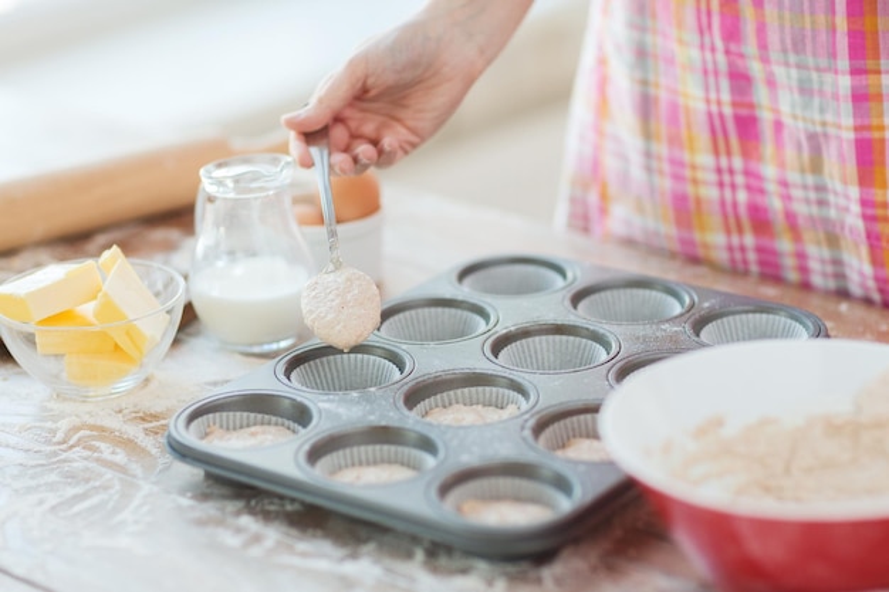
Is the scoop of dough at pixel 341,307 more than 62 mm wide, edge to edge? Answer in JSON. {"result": false}
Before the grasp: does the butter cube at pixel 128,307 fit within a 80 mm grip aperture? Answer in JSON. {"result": true}
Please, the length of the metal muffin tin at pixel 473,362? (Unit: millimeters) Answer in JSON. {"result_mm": 359}
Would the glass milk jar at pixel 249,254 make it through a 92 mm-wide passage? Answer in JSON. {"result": true}
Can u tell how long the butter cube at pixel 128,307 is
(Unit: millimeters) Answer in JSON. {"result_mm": 62}
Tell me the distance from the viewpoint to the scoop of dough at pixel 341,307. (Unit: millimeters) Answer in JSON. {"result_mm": 1076}
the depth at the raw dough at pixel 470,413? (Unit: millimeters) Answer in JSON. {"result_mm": 1037}
